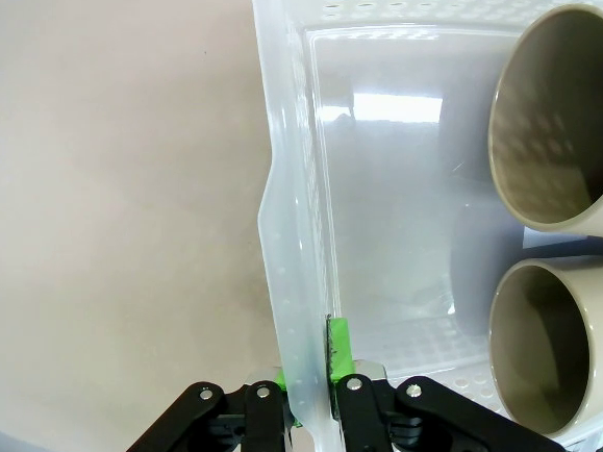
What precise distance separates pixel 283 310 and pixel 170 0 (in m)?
0.16

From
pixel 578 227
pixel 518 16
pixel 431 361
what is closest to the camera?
pixel 578 227

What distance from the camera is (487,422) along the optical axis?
77mm

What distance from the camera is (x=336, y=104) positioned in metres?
0.17

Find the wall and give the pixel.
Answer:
(295, 179)

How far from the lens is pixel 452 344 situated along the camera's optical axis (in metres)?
0.20

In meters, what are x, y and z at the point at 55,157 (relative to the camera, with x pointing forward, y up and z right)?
(0.185, 0.040, -0.144)

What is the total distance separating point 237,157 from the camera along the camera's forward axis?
18.1cm

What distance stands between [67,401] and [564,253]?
1.264ft

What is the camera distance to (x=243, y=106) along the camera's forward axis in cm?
17.3

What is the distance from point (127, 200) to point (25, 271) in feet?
0.36

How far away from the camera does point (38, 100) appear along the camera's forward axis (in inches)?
6.85

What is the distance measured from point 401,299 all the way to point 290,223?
0.12 m

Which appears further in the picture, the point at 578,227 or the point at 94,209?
the point at 94,209

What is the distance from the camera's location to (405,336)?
0.672ft

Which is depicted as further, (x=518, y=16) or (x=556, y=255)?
(x=556, y=255)

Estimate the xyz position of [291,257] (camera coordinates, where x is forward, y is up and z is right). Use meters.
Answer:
(0.103, -0.009, -0.003)

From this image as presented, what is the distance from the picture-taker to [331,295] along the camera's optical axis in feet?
0.64
